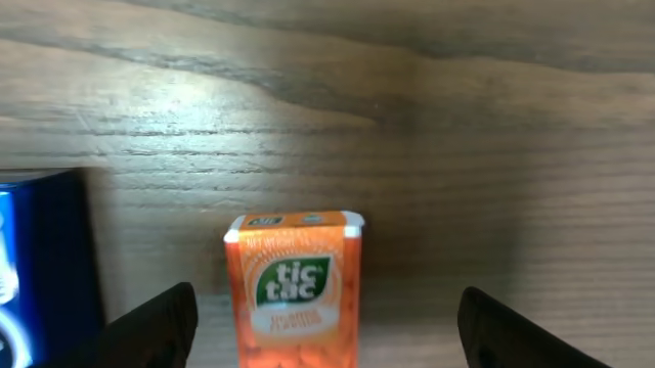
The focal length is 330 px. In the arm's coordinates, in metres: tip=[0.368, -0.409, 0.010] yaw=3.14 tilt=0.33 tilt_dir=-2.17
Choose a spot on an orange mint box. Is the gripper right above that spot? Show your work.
Orange mint box: at (295, 297)
Going straight down, the gripper lands at: (321, 307)
Gap right in the image ≈ -0.008 m
Gap up in the image ≈ 0.006 m
Image right, in the arm's axes = (cos(yaw), sin(yaw)) = (cos(3.14), sin(3.14)) = (-1.000, 0.002)
Image up, in the arm's axes = (-sin(yaw), cos(yaw)) = (-0.002, -1.000)
Move = gap right × image right + gap up × image up = -0.008 × (-1.000, 0.002) + 0.006 × (-0.002, -1.000) = (0.008, -0.006) m
New position = tip + move = (0.368, -0.409) + (0.008, -0.006) = (0.376, -0.415) m
Length of the move = √(0.008² + (-0.006)²) = 0.010 m
Lined up (within 0.02 m)? 0.010 < 0.02, so yes
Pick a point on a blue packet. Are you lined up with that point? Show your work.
Blue packet: at (41, 270)
Going straight down, the gripper lands at: (321, 307)
Gap right in the image ≈ -0.077 m
Gap up in the image ≈ 0.014 m
Image right, in the arm's axes = (cos(yaw), sin(yaw)) = (cos(3.14), sin(3.14)) = (-1.000, 0.002)
Image up, in the arm's axes = (-sin(yaw), cos(yaw)) = (-0.002, -1.000)
Move = gap right × image right + gap up × image up = -0.077 × (-1.000, 0.002) + 0.014 × (-0.002, -1.000) = (0.077, -0.014) m
New position = tip + move = (0.368, -0.409) + (0.077, -0.014) = (0.445, -0.423) m
Length of the move = √(0.077² + (-0.014)²) = 0.078 m
Lined up (within 0.02 m)? 0.078 ≥ 0.02, so no
